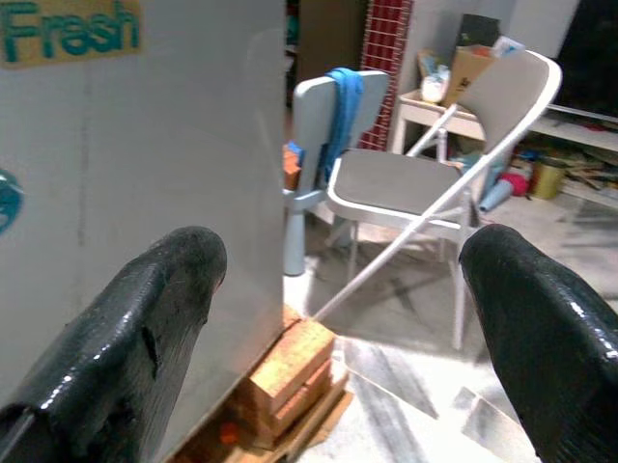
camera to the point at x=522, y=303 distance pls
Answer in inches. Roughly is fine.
3 inches.
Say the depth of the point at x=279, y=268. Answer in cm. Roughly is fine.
72 centimeters.
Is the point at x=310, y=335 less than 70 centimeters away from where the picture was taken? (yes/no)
No.
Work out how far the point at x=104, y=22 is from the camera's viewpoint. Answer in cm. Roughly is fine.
30 centimeters.
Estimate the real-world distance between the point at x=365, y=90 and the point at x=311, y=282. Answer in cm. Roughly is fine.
59 centimeters.
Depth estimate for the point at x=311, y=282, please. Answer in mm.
1225 millimeters.
